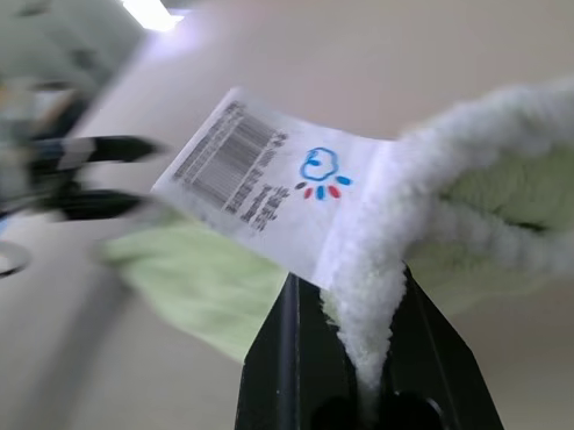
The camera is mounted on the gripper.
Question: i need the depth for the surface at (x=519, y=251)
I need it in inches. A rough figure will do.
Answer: In camera coordinates, the surface at (x=519, y=251) has a depth of 3 in.

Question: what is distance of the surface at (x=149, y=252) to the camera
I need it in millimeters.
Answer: Seen from the camera, the surface at (x=149, y=252) lies at a depth of 421 mm.

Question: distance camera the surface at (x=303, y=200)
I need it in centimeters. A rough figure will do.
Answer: Looking through the camera, the surface at (x=303, y=200) is about 9 cm away.

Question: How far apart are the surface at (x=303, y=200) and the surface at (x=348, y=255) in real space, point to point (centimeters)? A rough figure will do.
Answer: The 3D distance between the surface at (x=303, y=200) and the surface at (x=348, y=255) comes to 3 cm.

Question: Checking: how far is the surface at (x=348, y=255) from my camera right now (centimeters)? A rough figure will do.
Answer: The surface at (x=348, y=255) has a depth from the camera of 7 cm.

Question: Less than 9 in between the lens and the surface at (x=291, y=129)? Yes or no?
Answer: yes

